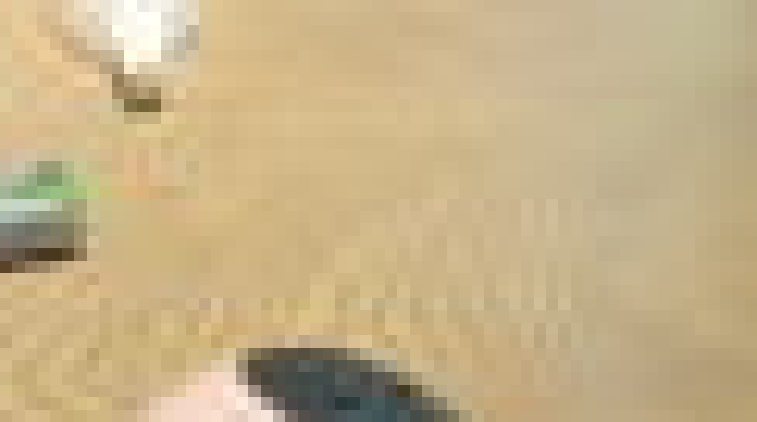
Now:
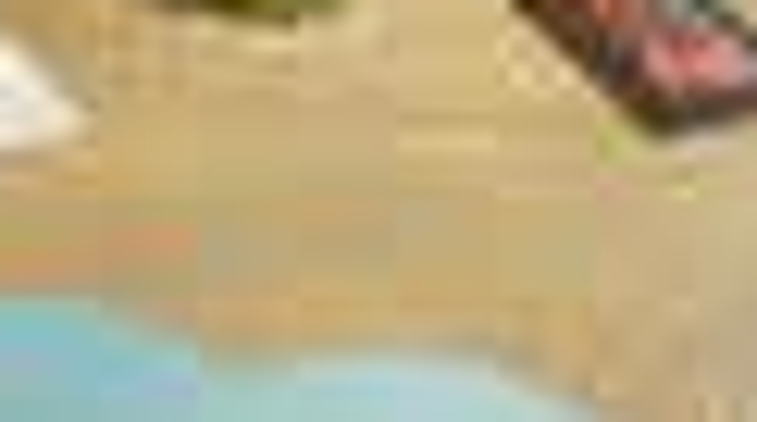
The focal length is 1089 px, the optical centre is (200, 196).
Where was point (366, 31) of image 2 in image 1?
out of view
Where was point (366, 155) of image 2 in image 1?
out of view
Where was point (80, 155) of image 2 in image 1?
out of view
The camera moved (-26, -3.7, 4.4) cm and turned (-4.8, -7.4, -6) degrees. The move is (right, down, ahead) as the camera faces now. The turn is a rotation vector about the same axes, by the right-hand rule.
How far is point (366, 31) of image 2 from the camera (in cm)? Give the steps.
In image 1: out of view, so can't triangulate
Depth ≈ 40.3 cm
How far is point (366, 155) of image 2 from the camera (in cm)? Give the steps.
In image 1: out of view, so can't triangulate
Depth ≈ 33.9 cm
